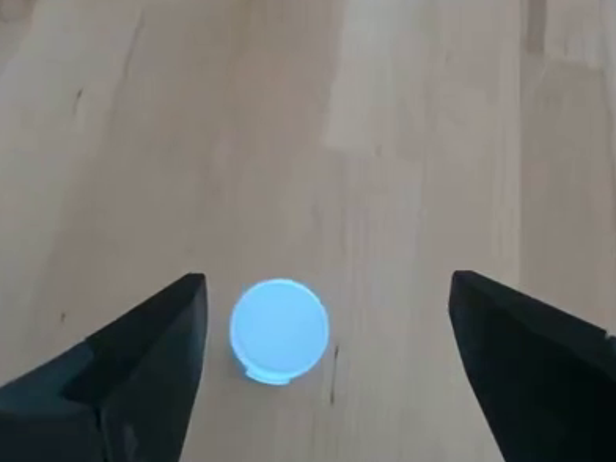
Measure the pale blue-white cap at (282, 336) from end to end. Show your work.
Actual span ≈ 2.6 cm
Edge pixels: (253, 286), (304, 373)
Span in pixels = √((304 − 253)² + (373 − 286)²) = 101 px
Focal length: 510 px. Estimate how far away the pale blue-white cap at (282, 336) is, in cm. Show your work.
Depth = focal length × actual span ÷ span in pixels = 510 × 2.6 ÷ 101 = 13.1 cm
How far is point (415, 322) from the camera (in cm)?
20.5
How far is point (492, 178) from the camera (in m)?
0.234
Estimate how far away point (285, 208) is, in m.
0.216
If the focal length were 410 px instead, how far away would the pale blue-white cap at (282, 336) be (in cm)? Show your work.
Depth = focal length × actual span ÷ span in pixels = 410 × 2.6 ÷ 101 = 10.6 cm
